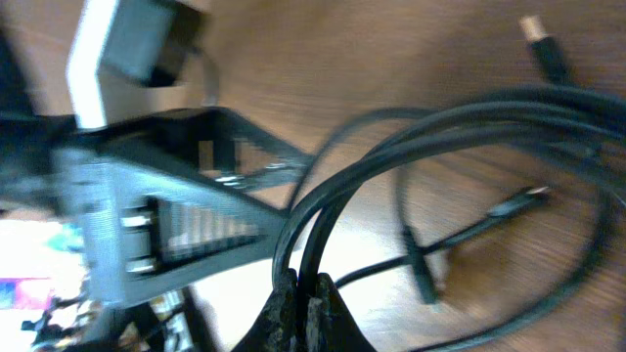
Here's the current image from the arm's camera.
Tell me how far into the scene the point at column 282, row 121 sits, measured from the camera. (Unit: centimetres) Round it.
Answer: 38 cm.
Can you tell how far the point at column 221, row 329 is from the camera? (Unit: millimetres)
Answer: 414 mm.
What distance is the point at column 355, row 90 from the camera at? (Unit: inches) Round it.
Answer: 11 in.
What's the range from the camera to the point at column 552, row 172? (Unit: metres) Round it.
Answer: 0.15 m.
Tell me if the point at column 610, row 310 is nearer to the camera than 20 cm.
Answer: Yep.
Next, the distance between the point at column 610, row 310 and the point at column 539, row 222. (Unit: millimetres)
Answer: 42 mm.
